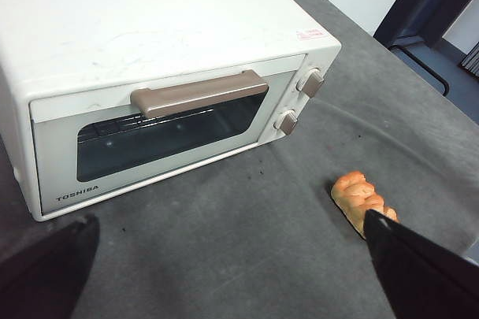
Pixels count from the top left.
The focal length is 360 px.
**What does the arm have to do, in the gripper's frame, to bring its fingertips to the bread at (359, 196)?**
Go 17.7 cm to the right, 18.5 cm down and 33.6 cm forward.

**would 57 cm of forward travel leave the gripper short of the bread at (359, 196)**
no

